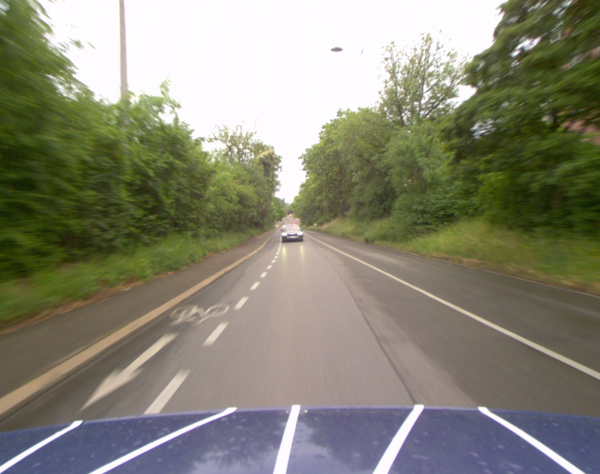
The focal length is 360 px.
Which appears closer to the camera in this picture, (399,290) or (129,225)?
(399,290)

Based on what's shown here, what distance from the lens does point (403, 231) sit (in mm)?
21532

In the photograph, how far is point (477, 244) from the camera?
13.0 meters

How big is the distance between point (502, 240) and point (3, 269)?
14360 mm

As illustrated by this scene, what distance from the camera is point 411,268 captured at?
525 inches

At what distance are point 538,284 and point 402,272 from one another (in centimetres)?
389

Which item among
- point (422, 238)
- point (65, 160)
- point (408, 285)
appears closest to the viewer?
point (65, 160)

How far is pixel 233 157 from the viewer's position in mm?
35641

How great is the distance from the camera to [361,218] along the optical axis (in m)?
37.6

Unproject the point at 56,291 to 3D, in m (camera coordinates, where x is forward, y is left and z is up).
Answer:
(6.64, 4.45, -0.99)

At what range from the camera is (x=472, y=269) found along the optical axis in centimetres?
1247

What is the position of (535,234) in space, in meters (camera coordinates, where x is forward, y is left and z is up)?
(11.97, -7.69, 0.10)

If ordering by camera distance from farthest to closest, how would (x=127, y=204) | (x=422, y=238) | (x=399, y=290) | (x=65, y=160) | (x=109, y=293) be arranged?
(x=422, y=238)
(x=127, y=204)
(x=399, y=290)
(x=109, y=293)
(x=65, y=160)

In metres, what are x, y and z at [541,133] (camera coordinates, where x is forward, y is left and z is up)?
(10.83, -7.19, 3.10)

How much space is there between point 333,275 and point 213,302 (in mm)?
4474

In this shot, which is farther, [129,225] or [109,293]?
[129,225]

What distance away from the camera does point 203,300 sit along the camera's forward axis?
826cm

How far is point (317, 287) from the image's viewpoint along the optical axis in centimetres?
941

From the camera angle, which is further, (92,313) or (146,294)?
(146,294)

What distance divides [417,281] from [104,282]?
314 inches

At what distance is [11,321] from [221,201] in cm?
1595

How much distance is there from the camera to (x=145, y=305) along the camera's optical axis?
7.40 meters

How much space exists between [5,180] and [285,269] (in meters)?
8.85
